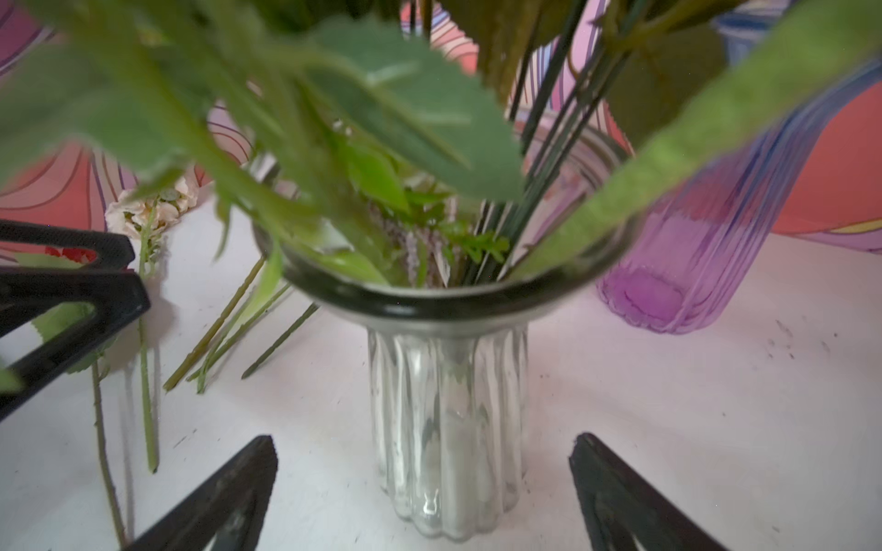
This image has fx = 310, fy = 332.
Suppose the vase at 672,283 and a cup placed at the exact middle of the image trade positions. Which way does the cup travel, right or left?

right

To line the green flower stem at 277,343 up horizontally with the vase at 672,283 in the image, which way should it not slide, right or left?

left

